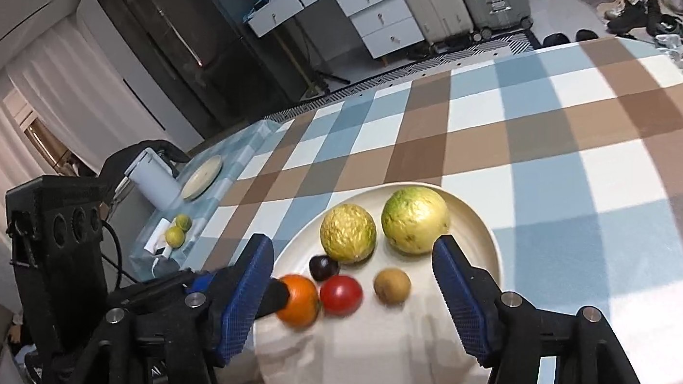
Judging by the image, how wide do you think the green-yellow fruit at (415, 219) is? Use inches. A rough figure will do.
2 inches.
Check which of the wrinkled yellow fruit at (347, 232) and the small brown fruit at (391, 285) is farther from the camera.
The wrinkled yellow fruit.
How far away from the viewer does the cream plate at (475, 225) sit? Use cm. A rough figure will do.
19 centimeters.
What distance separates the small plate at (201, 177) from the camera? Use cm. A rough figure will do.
92 centimeters.
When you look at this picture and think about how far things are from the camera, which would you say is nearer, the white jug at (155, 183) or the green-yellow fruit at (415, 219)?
The green-yellow fruit.
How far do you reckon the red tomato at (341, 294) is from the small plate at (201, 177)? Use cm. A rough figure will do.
88 centimeters.
